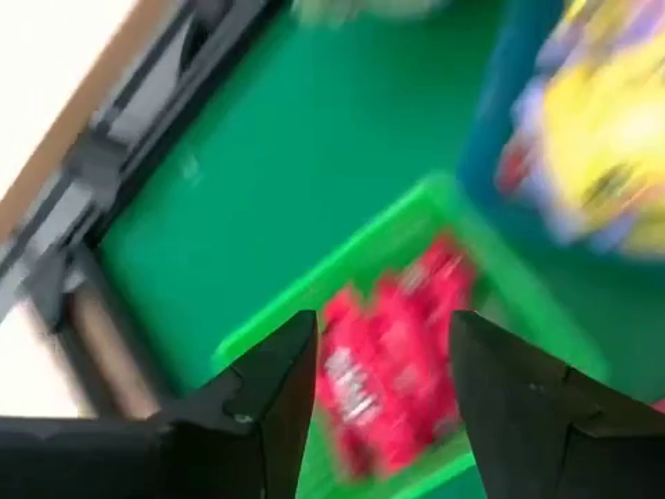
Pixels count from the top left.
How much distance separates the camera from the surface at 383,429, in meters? 0.215
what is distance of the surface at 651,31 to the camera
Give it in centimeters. 20.9
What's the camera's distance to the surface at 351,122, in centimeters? 29.9
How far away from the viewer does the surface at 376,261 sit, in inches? 9.4
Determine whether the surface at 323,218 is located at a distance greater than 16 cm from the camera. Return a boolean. True
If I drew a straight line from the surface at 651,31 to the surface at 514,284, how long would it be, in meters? 0.134
